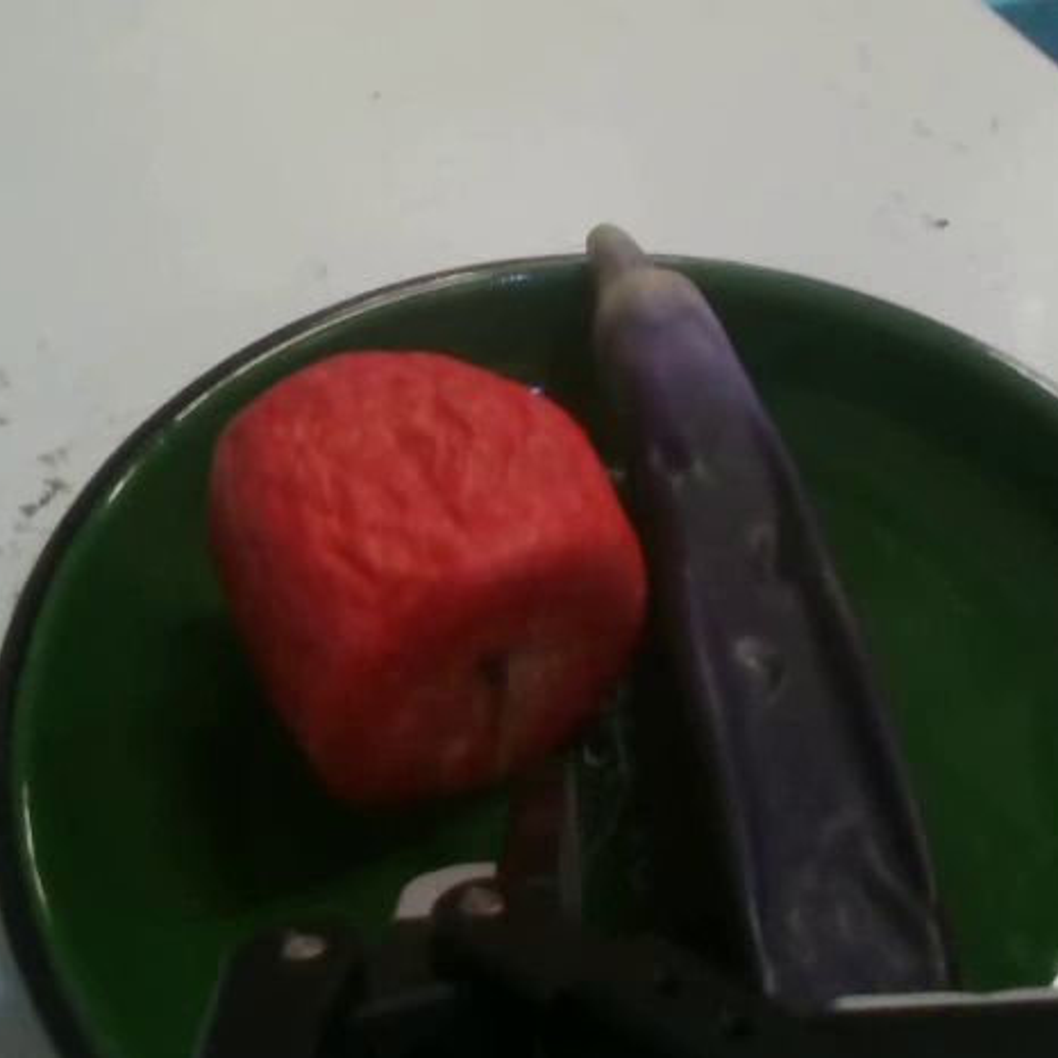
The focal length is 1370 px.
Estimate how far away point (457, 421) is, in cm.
22.1
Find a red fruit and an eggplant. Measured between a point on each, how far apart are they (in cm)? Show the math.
Red fruit: pixel (427, 557), depth ≈ 20.3 cm
Eggplant: pixel (791, 868), depth ≈ 20.1 cm
Gap in the image plane ≈ 7.0 cm
Depth gap = 20.3 - 20.1 = 0.2 cm
Total distance = √(gap in the image plane² + depth gap²) = √(7.0² + 0.2²) = 7.0 cm
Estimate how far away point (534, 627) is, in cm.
21.8
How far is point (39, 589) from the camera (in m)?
0.24
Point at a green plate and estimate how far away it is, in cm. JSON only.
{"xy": [1054, 611], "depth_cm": 27.5}
